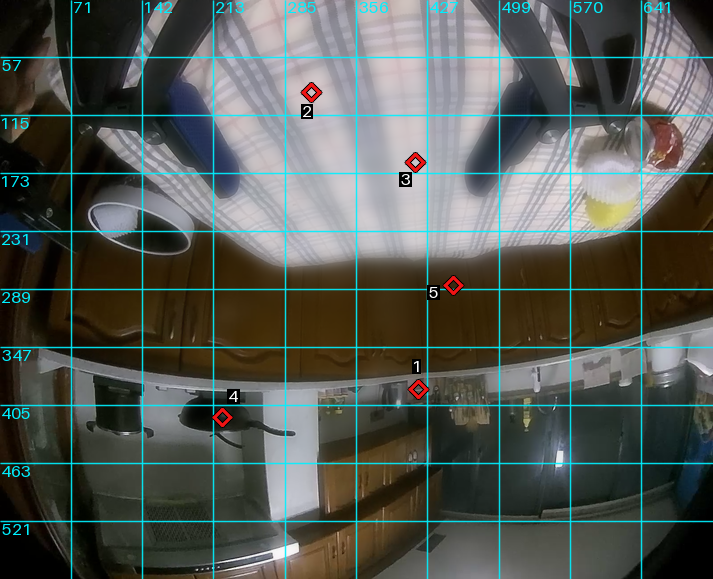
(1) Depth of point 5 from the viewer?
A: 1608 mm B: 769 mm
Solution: A
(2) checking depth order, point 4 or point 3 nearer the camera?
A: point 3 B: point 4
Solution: A
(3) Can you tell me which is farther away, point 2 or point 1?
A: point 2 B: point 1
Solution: B
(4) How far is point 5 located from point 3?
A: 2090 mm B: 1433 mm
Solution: B
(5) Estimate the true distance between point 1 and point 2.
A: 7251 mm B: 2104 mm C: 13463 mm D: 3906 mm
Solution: B
